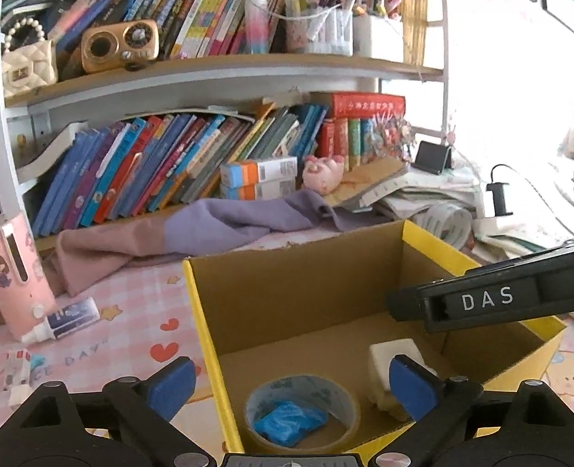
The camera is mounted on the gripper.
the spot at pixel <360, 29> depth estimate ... 60.3 centimeters
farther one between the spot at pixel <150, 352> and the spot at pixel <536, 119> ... the spot at pixel <536, 119>
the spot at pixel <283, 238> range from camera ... 60.9 centimeters
